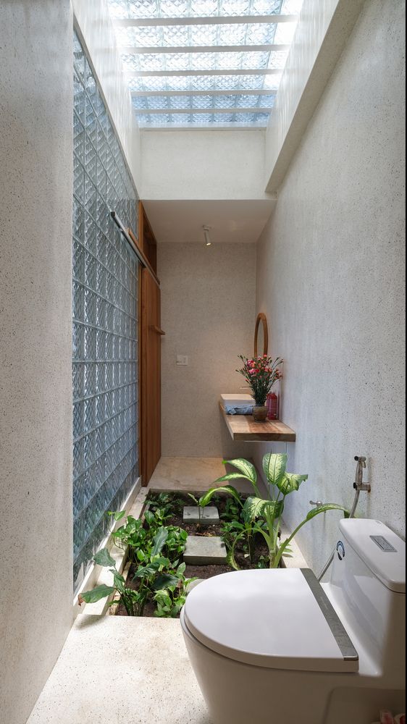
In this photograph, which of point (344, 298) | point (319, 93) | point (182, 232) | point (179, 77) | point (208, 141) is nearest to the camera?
point (344, 298)

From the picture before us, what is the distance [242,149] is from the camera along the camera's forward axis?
9.88 feet

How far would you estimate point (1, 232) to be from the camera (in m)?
0.93

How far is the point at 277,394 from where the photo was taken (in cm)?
283

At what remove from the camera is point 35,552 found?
1.14m

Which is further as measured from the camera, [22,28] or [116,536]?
[116,536]

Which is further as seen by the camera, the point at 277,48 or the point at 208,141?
the point at 208,141

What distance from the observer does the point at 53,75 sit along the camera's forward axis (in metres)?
1.25

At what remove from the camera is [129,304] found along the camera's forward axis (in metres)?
2.66

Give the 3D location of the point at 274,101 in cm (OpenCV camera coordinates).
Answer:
(45, -167, 262)

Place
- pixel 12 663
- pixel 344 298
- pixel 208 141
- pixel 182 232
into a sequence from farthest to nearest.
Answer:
pixel 182 232, pixel 208 141, pixel 344 298, pixel 12 663

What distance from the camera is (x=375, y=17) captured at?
1.24m

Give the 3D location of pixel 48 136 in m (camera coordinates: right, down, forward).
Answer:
(-0.46, -0.67, 1.21)

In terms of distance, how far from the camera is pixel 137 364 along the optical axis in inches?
117

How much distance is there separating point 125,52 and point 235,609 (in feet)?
8.52

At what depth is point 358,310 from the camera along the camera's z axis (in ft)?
4.38

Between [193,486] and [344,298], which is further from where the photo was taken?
[193,486]

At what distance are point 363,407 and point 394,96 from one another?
2.88 feet

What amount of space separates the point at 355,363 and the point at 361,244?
0.39 m

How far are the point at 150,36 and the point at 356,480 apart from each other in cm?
233

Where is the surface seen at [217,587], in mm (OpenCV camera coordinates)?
(39, 623, 1127)

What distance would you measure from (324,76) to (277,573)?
1901 mm

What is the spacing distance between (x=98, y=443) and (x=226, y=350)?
7.66 feet
